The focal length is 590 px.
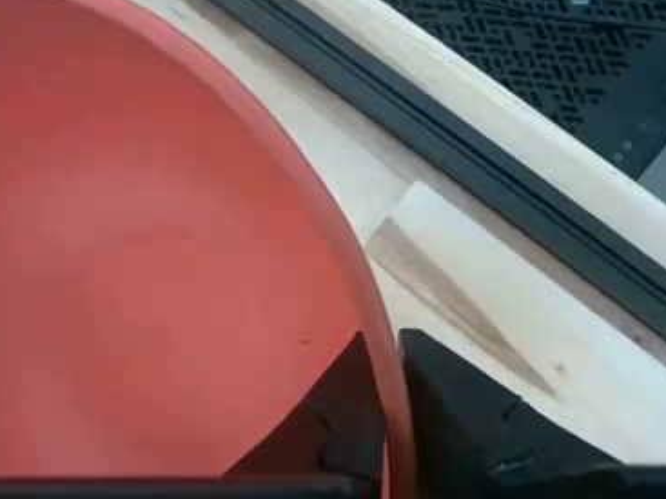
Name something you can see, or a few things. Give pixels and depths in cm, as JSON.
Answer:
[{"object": "rail", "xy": [474, 156], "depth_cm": 24.0}]

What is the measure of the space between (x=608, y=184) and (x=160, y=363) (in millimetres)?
196

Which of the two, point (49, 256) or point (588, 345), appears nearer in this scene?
point (49, 256)

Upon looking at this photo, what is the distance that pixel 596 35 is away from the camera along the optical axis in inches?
20.35

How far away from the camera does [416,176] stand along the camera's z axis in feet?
0.852

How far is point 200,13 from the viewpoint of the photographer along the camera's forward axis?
0.276 metres

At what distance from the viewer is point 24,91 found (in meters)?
0.113

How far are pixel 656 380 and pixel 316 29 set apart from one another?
204 millimetres

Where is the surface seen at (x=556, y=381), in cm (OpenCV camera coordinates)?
(9.4, 5.6, 24.8)

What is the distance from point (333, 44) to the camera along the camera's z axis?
0.249 m

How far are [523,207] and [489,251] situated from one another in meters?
0.026

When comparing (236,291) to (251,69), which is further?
(251,69)

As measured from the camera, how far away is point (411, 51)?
0.254 meters

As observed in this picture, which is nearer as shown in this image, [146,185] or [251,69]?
[146,185]

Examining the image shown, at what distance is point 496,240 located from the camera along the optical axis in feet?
0.833

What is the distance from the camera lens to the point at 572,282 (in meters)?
0.249

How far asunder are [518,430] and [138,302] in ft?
0.306

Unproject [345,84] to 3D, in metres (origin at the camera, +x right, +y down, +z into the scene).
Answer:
(0.005, -0.070, 0.250)
